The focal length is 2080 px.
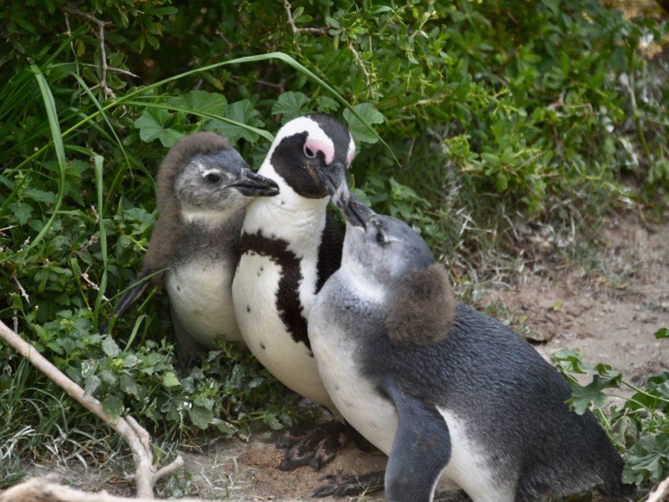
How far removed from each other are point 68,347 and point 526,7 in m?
4.63

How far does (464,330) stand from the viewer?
22.9 feet

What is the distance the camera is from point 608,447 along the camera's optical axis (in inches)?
272

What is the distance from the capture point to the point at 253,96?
30.7 feet

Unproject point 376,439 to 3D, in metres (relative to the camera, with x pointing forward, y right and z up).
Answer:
(7.05, 0.14, -0.64)

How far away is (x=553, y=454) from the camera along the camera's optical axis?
22.2 feet

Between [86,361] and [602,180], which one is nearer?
[86,361]

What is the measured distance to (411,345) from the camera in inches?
268

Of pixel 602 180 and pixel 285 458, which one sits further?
pixel 602 180

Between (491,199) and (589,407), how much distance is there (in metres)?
2.73

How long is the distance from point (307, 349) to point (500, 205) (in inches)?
115

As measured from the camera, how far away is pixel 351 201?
716 cm

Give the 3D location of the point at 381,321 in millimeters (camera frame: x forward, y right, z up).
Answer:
(6841, 155, -231)

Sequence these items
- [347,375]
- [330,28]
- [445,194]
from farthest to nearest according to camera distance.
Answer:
[445,194]
[330,28]
[347,375]

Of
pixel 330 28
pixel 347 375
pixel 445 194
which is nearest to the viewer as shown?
pixel 347 375

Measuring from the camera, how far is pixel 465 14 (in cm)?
1042

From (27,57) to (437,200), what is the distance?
2.42 m

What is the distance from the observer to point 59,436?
23.7 feet

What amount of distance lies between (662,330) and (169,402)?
1.84 meters

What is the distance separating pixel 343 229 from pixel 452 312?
1.49 metres

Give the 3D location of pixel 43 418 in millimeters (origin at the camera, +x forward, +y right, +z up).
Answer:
(7257, -1016, -585)

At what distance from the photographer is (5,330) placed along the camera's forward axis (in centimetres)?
717

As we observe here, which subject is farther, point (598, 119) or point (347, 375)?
point (598, 119)
